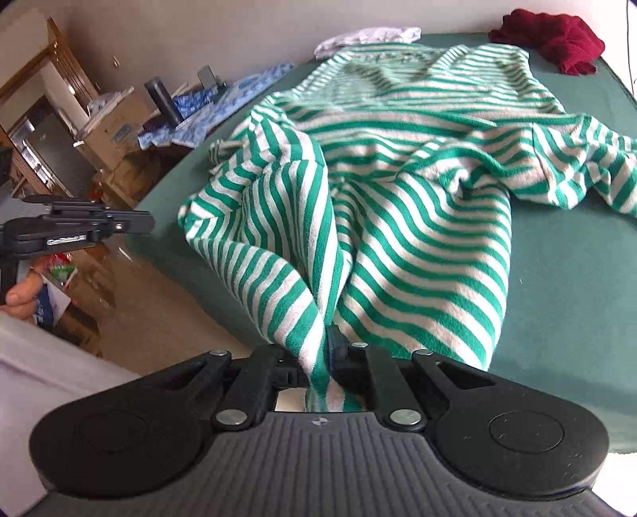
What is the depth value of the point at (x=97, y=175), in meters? 1.20 meters
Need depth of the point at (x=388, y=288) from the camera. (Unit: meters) 0.17 meters
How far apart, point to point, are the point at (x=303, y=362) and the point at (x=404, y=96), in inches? 14 inches
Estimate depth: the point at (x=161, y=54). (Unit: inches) 41 inches
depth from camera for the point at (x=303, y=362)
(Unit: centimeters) 10 centimeters
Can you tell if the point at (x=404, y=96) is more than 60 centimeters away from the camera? nope
